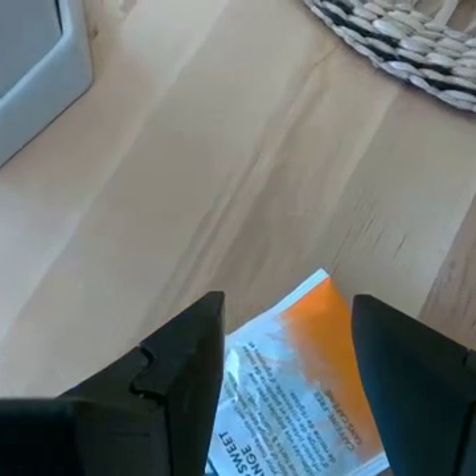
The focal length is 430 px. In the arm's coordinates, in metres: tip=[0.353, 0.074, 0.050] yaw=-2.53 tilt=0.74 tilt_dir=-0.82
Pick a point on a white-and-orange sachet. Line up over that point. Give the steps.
White-and-orange sachet: at (296, 384)
Spot straight below the gripper: (302, 342)
Gap right in the picture ≈ -0.002 m
Gap up in the picture ≈ -0.013 m
Picture right, in the arm's axes = (cos(yaw), sin(yaw)) = (cos(-2.53), sin(-2.53)) = (-0.819, -0.574)
Picture up, in the arm's axes = (-sin(yaw), cos(yaw)) = (0.574, -0.819)
Move = gap right * picture right + gap up * picture up = -0.002 * (-0.819, -0.574) + (-0.013) * (0.574, -0.819) = (-0.006, 0.012) m
Goal = tip + move = (0.353, 0.074) + (-0.006, 0.012) = (0.347, 0.086) m
Distance to move = sqrt((-0.006)^2 + 0.012^2) = 0.013 m
Lined up already (within 0.02 m)? 0.013 < 0.02, so yes
